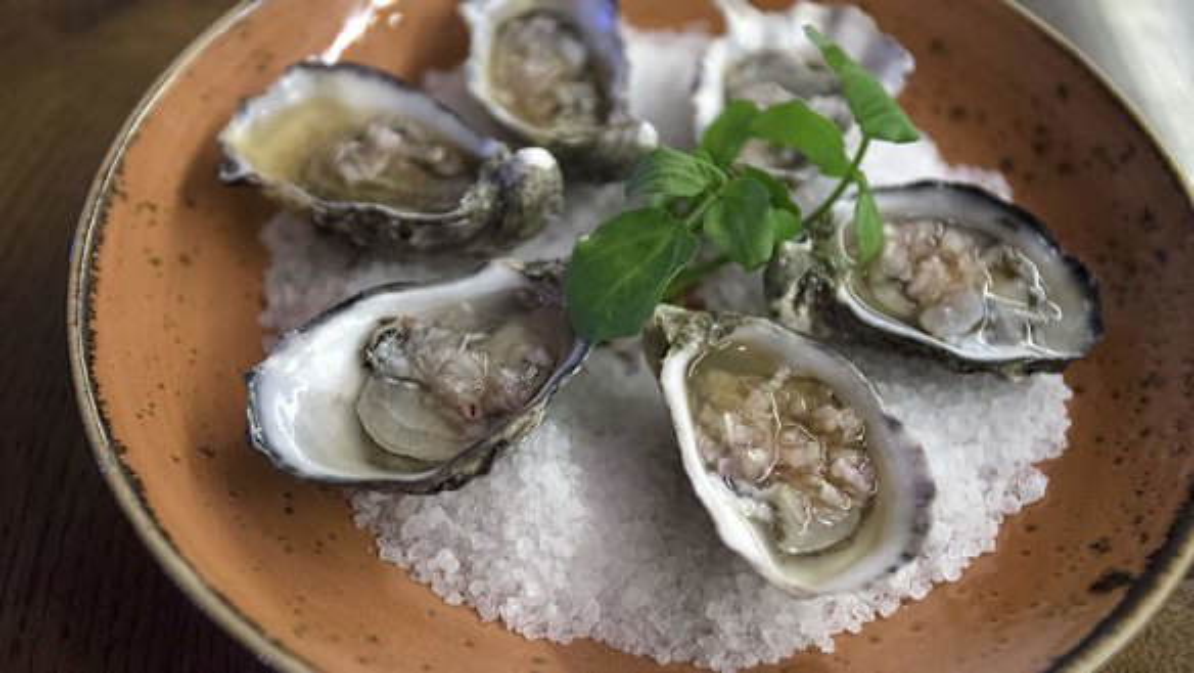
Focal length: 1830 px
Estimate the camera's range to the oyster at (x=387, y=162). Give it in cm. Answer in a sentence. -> From the lens, the oyster at (x=387, y=162) is about 41.4 centimeters away.
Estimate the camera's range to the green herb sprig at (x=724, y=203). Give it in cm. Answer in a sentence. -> From the lens, the green herb sprig at (x=724, y=203) is about 36.5 centimeters away.
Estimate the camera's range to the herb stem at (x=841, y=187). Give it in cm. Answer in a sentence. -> From the lens, the herb stem at (x=841, y=187) is about 38.7 centimeters away.
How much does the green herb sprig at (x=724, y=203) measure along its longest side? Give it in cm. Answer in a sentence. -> The real-world length of the green herb sprig at (x=724, y=203) comes to approximately 7.6 centimeters.
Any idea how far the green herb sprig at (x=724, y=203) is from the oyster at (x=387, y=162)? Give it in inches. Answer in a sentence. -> The segment joining the green herb sprig at (x=724, y=203) and the oyster at (x=387, y=162) has a length of 3.5 inches.
